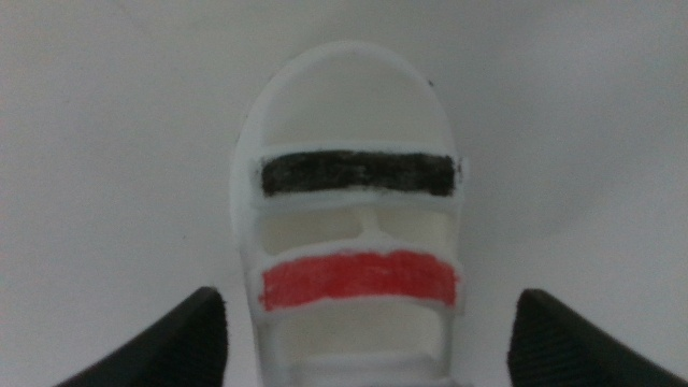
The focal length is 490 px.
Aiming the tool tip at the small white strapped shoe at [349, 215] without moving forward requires 0.005 meters to the left and 0.030 meters up.
